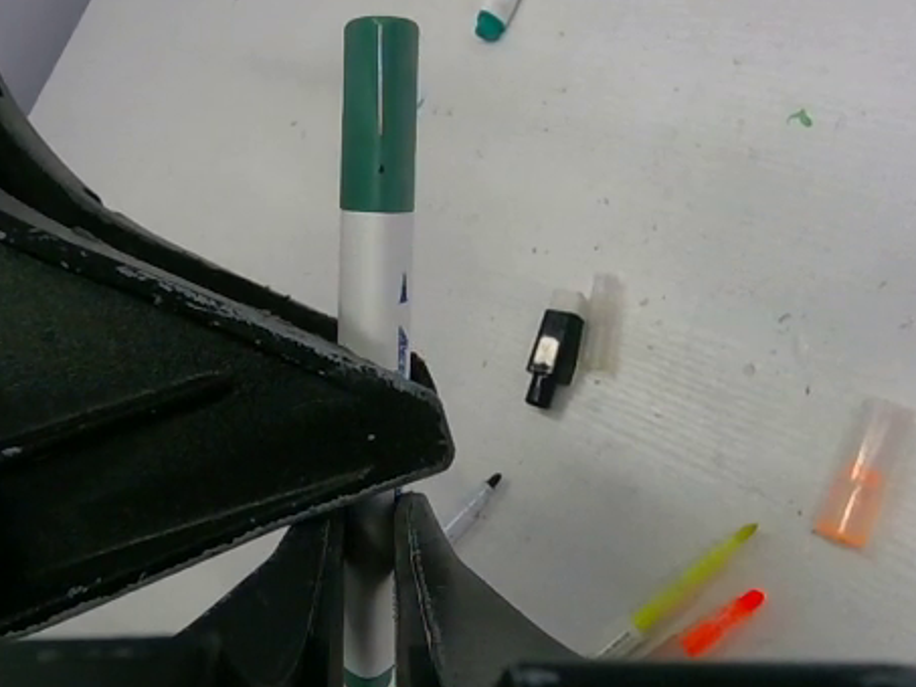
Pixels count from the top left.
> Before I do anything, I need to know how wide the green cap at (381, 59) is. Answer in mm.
12 mm
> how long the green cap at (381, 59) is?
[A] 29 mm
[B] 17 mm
A
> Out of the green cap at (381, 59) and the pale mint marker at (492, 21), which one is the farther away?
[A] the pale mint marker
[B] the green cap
A
